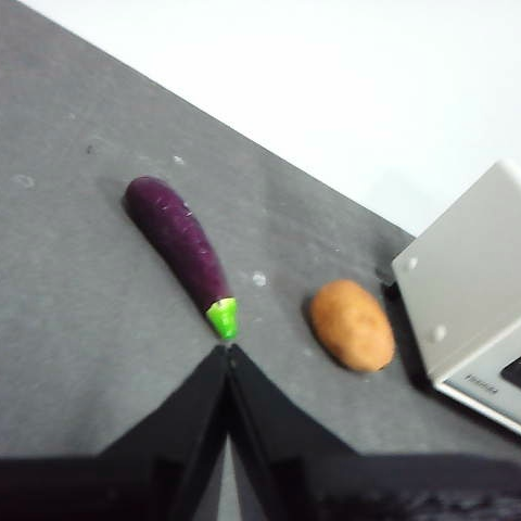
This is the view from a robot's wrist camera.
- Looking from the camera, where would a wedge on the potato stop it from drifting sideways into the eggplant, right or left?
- left
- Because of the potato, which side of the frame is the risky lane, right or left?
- right
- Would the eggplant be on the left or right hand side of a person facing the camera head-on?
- right
